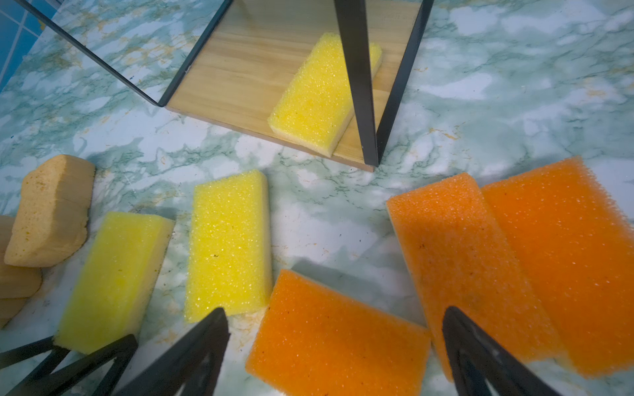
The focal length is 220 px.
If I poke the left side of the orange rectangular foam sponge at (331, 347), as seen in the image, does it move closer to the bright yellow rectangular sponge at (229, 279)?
no
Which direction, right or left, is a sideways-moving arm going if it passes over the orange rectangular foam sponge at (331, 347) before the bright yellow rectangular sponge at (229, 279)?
left
